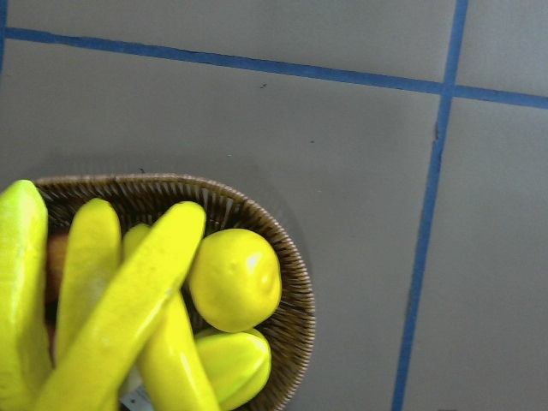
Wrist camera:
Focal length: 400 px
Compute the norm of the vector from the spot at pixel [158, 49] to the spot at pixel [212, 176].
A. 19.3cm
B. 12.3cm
B. 12.3cm
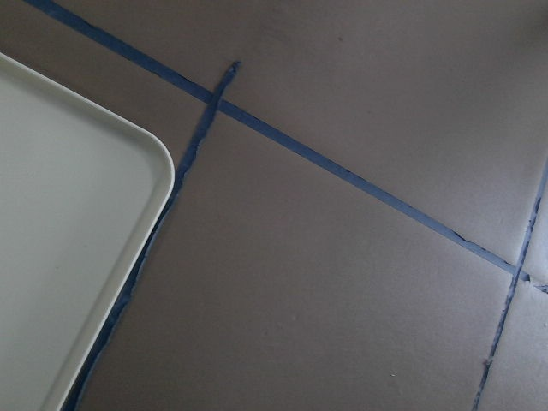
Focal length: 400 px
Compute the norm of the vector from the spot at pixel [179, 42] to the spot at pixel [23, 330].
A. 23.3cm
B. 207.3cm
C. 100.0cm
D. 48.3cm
A. 23.3cm
